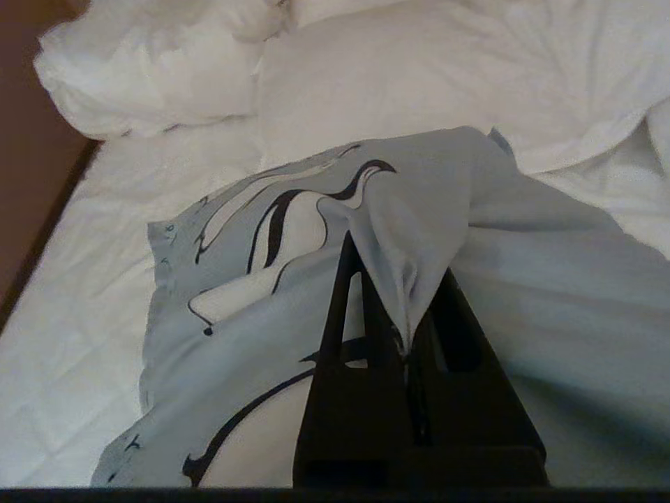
- estimated depth of the surface at (15, 135): 173.3 cm
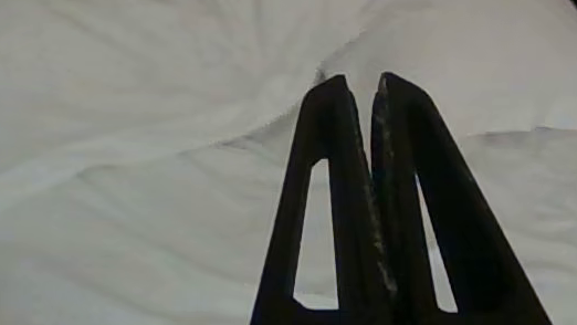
- estimated depth of the surface at (116, 229): 74.4 cm
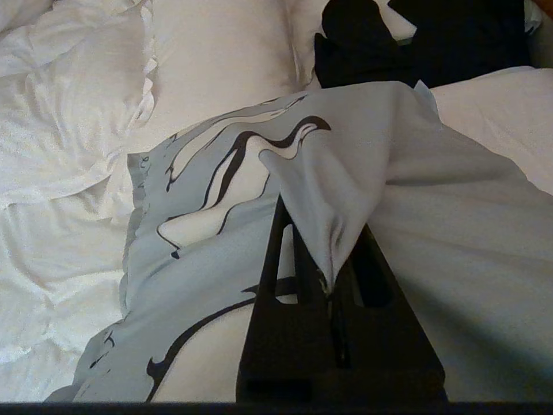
- estimated depth of the surface at (93, 196): 87.4 cm
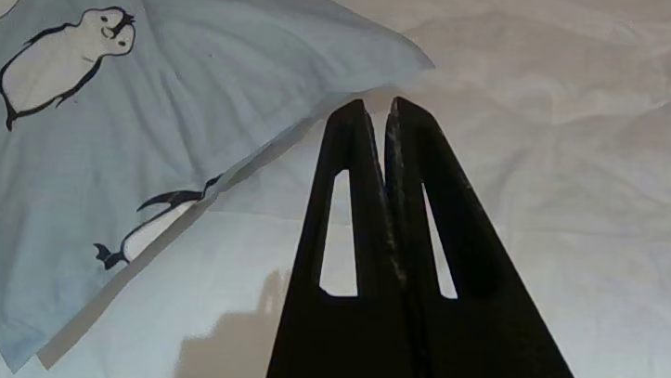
- estimated depth of the surface at (101, 172): 38.8 cm
